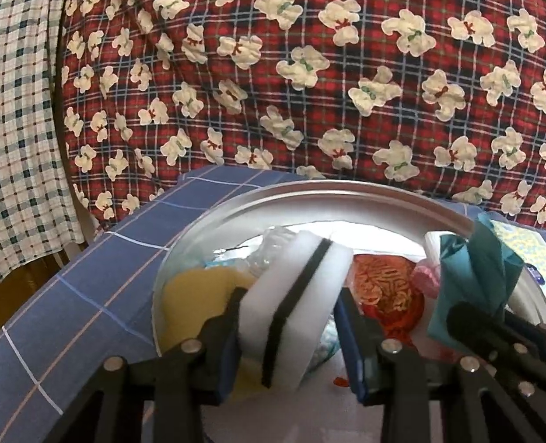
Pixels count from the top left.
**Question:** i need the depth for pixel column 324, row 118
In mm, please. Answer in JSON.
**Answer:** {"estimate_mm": 380}

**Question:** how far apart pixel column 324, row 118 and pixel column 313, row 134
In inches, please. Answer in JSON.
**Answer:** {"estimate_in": 1.4}

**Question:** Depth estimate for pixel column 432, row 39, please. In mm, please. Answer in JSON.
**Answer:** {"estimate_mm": 254}

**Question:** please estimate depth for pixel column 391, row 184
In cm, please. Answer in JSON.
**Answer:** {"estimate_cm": 40.8}

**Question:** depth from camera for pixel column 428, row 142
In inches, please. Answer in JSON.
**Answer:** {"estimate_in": 13.4}

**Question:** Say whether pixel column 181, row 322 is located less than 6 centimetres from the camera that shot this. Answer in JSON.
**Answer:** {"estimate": false}

